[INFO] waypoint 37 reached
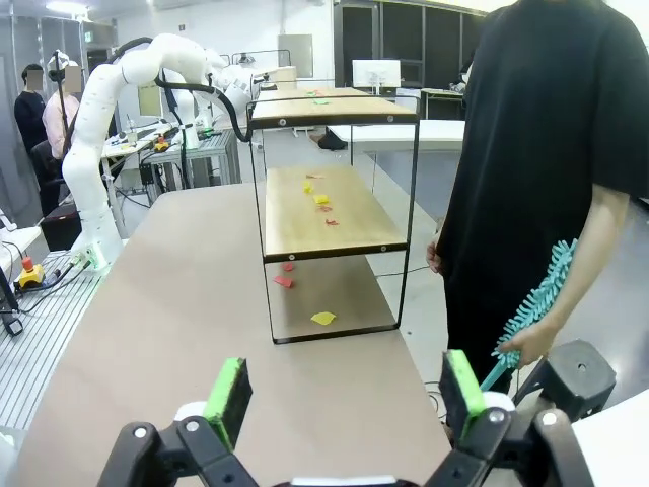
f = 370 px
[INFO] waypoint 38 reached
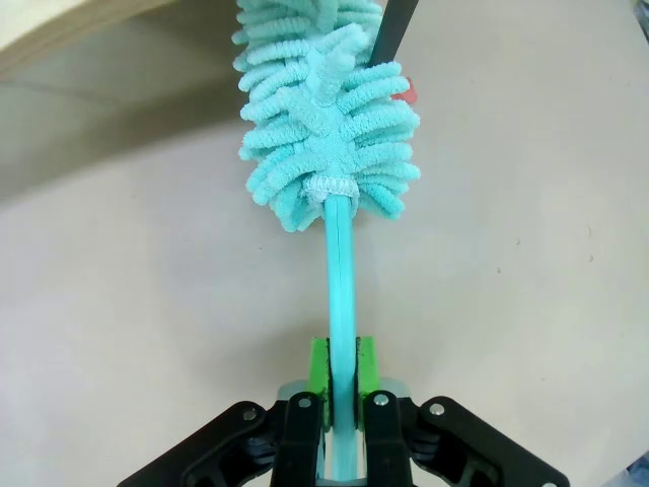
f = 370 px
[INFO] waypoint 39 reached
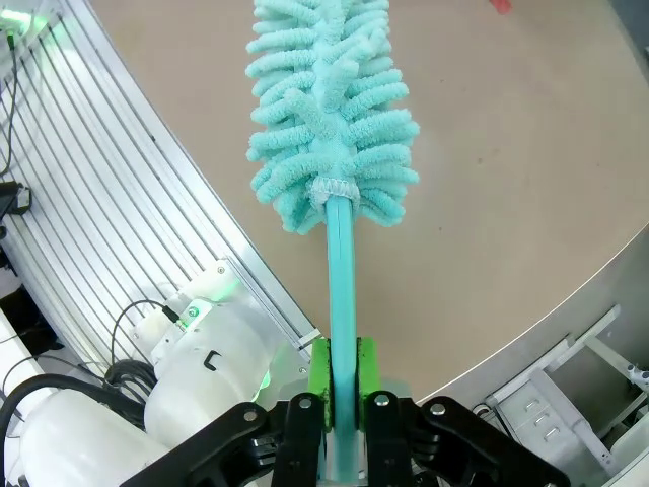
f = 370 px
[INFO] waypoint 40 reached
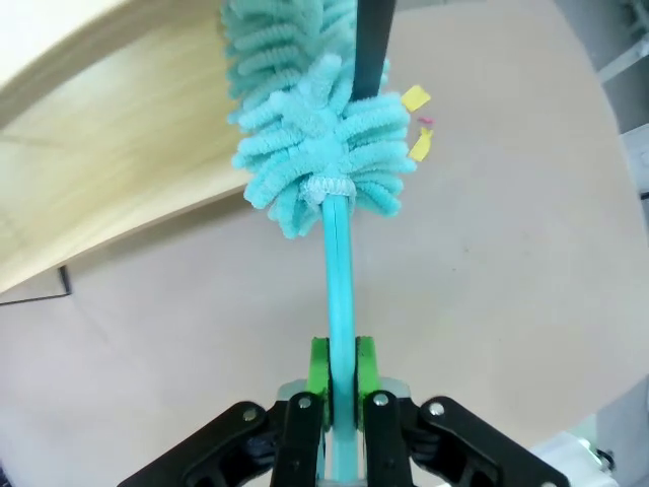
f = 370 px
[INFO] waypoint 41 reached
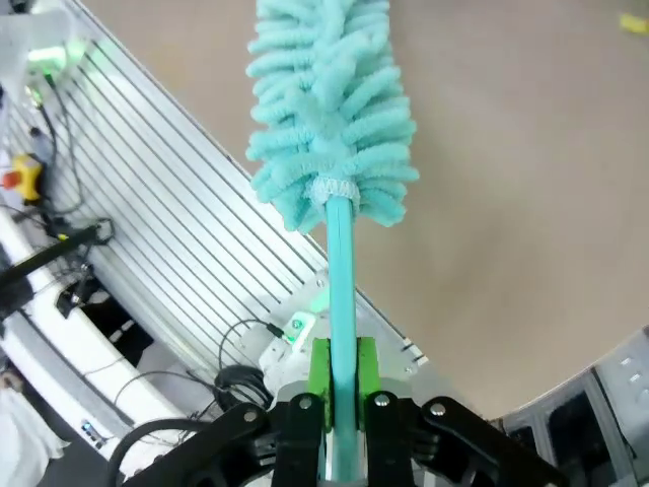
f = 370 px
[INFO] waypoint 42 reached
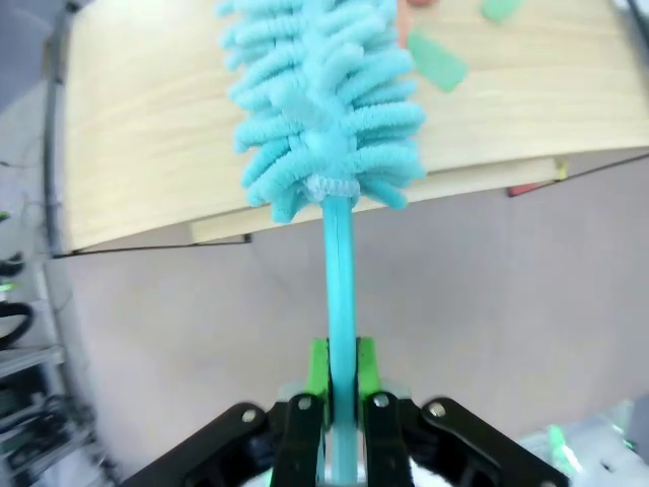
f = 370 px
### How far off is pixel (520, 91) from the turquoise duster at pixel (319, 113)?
19.4 centimeters

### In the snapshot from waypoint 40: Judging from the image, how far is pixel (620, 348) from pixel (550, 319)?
12.2 centimeters

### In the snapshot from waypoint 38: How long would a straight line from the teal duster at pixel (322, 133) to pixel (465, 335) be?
15.9 centimeters

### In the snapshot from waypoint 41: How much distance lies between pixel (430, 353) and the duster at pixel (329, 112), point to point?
33.8 centimeters

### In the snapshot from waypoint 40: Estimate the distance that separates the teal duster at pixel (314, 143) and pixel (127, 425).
49.1 centimeters

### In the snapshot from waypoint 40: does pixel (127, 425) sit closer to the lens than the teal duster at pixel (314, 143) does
no

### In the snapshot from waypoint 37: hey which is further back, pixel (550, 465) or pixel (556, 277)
pixel (556, 277)

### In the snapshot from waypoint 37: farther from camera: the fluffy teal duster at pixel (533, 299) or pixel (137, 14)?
pixel (137, 14)

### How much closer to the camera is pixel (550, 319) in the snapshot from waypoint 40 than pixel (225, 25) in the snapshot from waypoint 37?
354.9 centimeters

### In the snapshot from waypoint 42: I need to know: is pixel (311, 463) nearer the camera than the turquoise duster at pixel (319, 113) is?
yes

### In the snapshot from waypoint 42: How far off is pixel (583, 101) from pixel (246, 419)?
30.0 centimeters

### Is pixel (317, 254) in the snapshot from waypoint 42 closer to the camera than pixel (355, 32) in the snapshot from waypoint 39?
no

